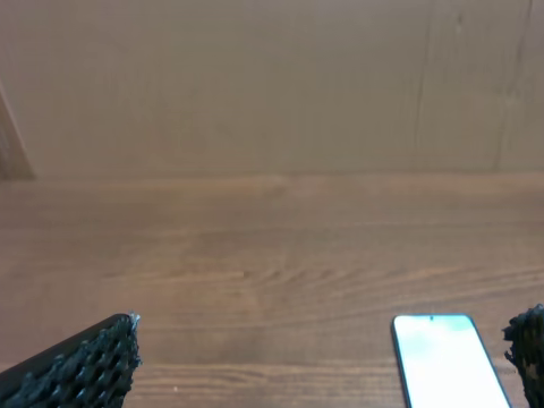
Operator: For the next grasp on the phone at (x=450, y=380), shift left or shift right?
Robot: right
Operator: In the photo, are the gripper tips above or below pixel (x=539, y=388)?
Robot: above
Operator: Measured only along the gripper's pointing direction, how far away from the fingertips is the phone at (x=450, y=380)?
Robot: 12.9cm
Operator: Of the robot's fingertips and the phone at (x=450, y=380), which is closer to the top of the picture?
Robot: the robot's fingertips
